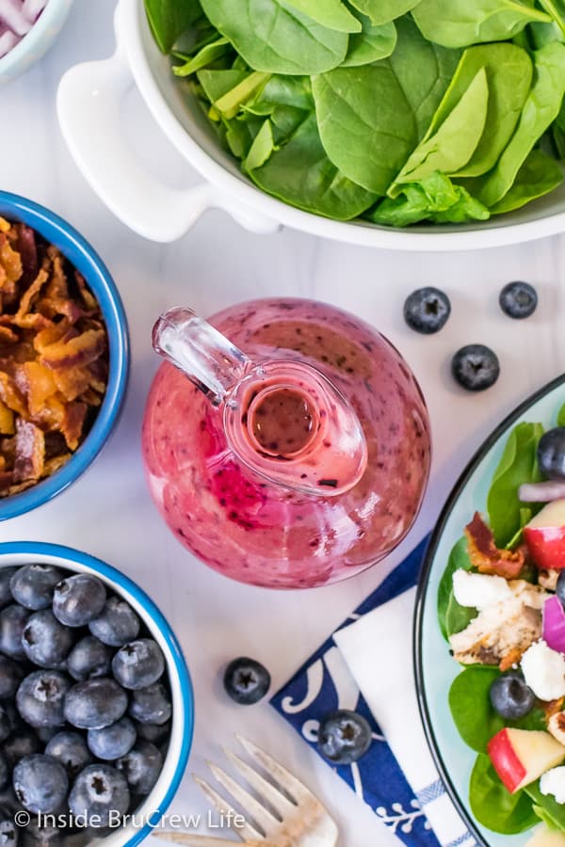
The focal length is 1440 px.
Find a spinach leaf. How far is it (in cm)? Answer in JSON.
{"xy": [379, 109], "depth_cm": 45.1}
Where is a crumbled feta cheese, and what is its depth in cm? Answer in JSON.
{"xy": [479, 589], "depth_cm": 48.9}
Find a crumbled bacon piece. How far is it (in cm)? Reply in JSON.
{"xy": [491, 551], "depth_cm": 49.5}
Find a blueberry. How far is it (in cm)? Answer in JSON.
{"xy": [95, 704], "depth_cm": 47.0}
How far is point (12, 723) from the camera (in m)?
0.486
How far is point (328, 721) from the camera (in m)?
0.508
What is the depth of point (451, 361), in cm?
52.5
